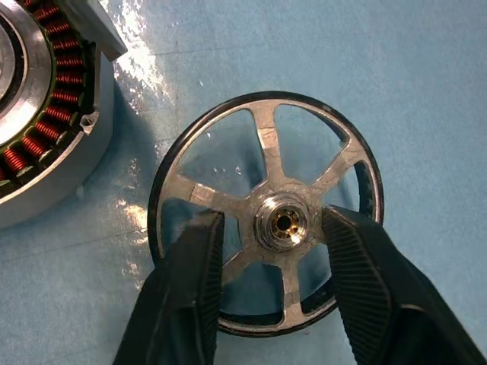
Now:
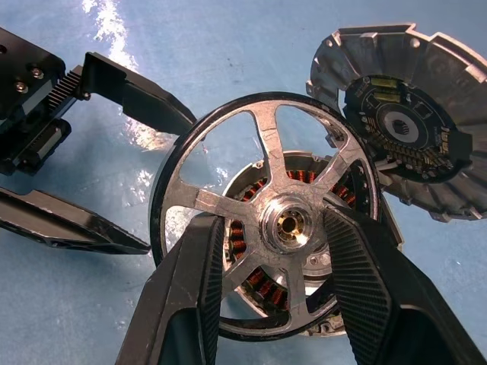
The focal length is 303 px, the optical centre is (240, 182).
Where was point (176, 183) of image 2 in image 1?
moved
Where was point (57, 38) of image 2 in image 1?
out of view
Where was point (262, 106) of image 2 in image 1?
moved
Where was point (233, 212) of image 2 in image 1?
moved
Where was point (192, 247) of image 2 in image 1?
on the gripper
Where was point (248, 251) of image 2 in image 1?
moved
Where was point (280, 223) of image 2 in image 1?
moved
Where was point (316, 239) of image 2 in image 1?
on the gripper
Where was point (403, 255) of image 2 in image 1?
on the gripper
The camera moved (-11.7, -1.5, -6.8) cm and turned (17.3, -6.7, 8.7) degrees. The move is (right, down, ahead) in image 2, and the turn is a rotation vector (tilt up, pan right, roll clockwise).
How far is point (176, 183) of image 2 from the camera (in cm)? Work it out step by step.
Match in image 1: it moved, so can't triangulate
Depth by eye ≈ 9.1 cm
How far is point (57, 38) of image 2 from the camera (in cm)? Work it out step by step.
Match in image 1: out of view, so can't triangulate
Depth by eye ≈ 25.0 cm
